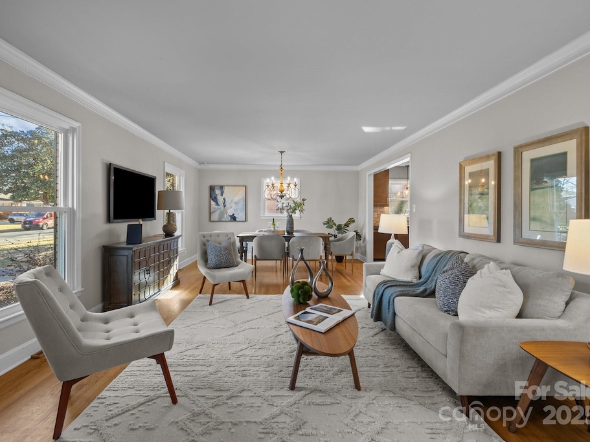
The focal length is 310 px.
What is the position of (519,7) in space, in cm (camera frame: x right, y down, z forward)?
(128, -122, 180)

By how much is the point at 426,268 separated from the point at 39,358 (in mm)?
3702

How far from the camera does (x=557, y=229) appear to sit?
238cm

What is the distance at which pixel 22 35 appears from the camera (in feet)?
6.96

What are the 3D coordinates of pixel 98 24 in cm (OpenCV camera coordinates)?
(-126, -126, 198)

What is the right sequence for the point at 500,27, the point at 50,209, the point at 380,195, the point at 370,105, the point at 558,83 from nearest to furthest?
the point at 500,27 → the point at 558,83 → the point at 50,209 → the point at 370,105 → the point at 380,195

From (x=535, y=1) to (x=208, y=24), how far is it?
1.90m

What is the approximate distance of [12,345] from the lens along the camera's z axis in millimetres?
2412

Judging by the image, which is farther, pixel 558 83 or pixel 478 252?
pixel 478 252

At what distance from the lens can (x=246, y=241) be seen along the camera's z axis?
5.63m

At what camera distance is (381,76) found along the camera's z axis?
272cm

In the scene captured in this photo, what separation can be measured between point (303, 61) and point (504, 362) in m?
2.49

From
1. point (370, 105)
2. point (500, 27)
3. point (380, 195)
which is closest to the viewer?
point (500, 27)

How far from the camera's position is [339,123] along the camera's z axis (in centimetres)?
421

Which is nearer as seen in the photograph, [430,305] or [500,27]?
[500,27]

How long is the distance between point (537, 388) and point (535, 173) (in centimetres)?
171

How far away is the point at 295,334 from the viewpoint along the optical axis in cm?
208

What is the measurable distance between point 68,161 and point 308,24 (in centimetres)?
273

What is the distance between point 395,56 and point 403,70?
0.26 meters

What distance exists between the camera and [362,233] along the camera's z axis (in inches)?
303

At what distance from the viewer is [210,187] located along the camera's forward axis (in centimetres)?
779

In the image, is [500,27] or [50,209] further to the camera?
[50,209]

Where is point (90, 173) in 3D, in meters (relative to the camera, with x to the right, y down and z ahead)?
(-2.28, -0.53, 3.44)
